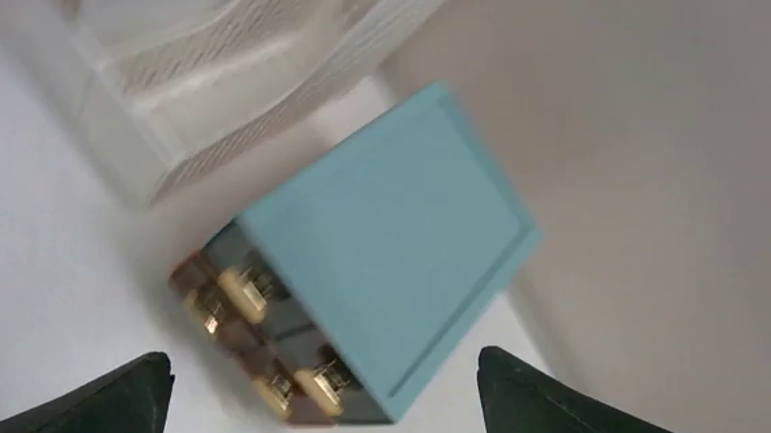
**Along the line the hand is pointing, how far ahead of the fingertips does the teal-topped box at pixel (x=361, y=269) lie? Round it.**
Looking down the gripper's axis, the fingertips are behind the teal-topped box by 15 centimeters.

**Determine the left-right offset of the teal-topped box from the fingertips. Round it.**
The sideways correction needed to align the end effector with the teal-topped box is 2 centimeters to the right.

